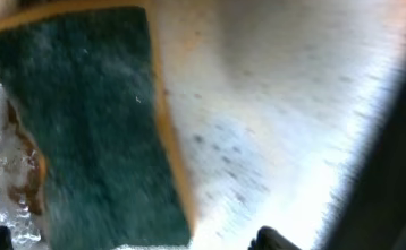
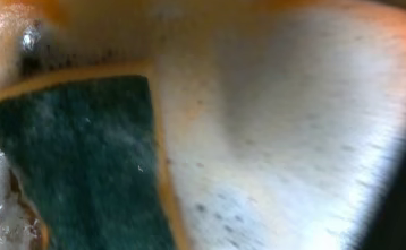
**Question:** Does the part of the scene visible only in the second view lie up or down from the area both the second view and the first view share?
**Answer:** Up.

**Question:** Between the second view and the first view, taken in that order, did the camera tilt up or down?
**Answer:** Down.

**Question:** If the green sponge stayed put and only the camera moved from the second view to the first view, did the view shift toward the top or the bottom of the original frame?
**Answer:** The bottom.

